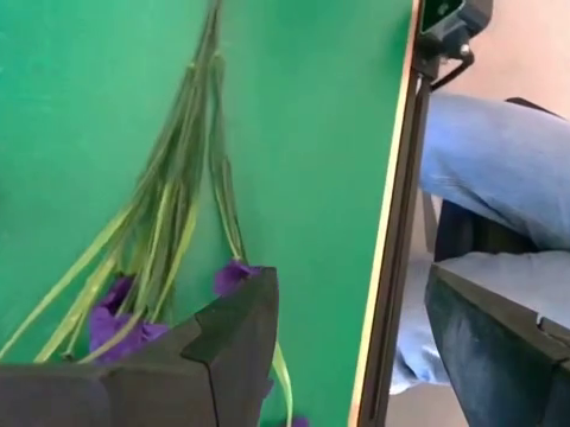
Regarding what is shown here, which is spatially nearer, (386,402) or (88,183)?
(88,183)

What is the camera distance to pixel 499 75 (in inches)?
51.81

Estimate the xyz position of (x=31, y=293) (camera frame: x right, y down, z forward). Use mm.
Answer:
(-115, 37, 185)

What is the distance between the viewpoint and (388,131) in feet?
0.876

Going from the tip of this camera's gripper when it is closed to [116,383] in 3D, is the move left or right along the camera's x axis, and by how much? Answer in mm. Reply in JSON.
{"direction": "left", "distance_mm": 36}

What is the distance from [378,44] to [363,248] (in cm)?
14.9

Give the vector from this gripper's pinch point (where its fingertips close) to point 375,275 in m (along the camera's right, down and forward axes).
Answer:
(0.040, 0.021, 0.140)

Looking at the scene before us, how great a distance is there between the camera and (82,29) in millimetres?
208

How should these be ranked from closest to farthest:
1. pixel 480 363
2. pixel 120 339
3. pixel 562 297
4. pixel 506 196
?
pixel 480 363 < pixel 120 339 < pixel 562 297 < pixel 506 196

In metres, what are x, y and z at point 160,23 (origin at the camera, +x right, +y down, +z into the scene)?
(-0.069, -0.107, 0.222)

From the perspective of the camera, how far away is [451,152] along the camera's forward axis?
54.6cm

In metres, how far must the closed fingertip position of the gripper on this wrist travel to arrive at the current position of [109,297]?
0.128

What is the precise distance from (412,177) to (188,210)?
155 millimetres

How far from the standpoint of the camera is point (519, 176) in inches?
19.92

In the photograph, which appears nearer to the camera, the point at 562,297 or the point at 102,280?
the point at 102,280

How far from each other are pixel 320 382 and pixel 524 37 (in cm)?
166.6

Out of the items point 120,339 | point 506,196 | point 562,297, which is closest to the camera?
point 120,339

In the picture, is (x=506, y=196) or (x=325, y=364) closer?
(x=325, y=364)

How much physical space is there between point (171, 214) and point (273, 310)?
122 millimetres

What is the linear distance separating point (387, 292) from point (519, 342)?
0.194 metres

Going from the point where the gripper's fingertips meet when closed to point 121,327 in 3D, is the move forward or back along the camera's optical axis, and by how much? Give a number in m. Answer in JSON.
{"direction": "forward", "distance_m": 0.070}

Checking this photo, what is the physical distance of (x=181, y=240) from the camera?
0.200 metres

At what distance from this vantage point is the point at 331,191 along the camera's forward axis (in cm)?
24.5

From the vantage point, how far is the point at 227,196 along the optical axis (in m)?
0.219

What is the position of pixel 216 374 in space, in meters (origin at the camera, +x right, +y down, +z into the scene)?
(-0.010, 0.025, 0.060)

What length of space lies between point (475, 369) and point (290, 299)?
15.6cm

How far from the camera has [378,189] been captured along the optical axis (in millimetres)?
257
